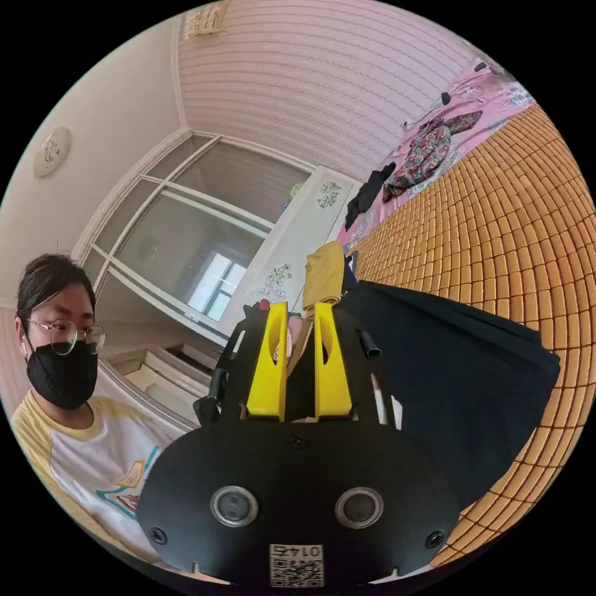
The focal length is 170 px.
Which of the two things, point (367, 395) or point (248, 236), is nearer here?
point (367, 395)

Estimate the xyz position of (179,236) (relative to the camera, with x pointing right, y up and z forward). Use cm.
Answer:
(-106.3, 60.1, 126.0)

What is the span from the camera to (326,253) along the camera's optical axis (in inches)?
28.88

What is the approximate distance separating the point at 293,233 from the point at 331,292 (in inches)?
34.89

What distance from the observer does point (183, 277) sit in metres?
1.239

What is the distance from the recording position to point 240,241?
134.7cm

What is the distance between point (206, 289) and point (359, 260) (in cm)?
117.0

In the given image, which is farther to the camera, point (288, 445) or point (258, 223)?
point (258, 223)

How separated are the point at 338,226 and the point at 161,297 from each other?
1.565 meters

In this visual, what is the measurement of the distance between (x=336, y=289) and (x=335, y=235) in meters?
0.905

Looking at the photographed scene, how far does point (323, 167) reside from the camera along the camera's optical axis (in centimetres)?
141.6

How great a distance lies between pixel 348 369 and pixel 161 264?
1676mm

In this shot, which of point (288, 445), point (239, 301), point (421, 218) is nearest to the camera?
point (288, 445)

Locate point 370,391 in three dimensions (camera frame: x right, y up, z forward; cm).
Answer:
(2.9, -3.6, 6.2)

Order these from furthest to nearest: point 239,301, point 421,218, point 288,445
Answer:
point 239,301 > point 421,218 > point 288,445

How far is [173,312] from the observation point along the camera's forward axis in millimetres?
1189

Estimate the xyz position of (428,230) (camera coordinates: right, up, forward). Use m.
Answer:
(0.339, 0.192, 0.358)

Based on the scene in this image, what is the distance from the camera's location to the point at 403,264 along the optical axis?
416mm

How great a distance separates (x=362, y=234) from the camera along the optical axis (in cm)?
88.2

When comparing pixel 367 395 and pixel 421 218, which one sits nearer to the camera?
pixel 367 395

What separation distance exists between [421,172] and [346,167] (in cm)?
122.8

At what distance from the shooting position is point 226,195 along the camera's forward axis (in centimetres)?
143.8

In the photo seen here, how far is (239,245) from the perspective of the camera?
4.409ft
